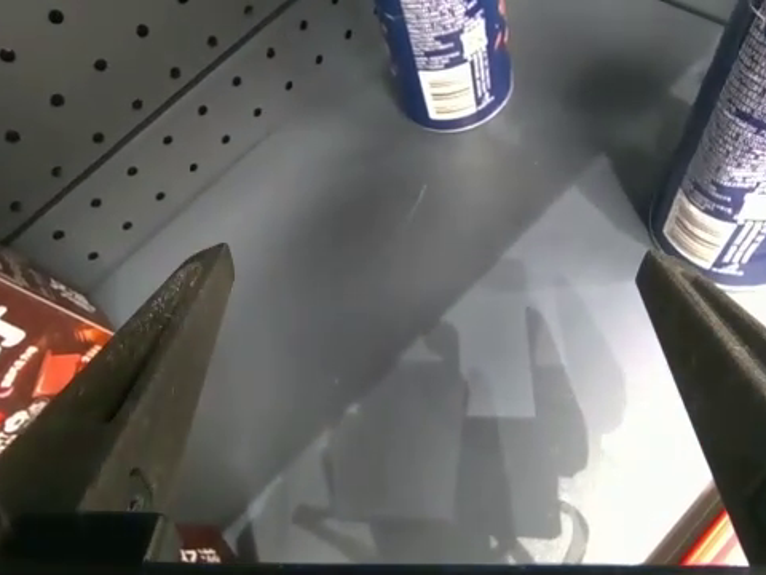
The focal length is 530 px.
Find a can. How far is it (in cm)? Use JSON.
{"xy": [446, 34], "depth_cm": 23.0}
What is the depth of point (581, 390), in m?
0.21
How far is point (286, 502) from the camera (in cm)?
22.0
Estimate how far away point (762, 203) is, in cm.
16.3
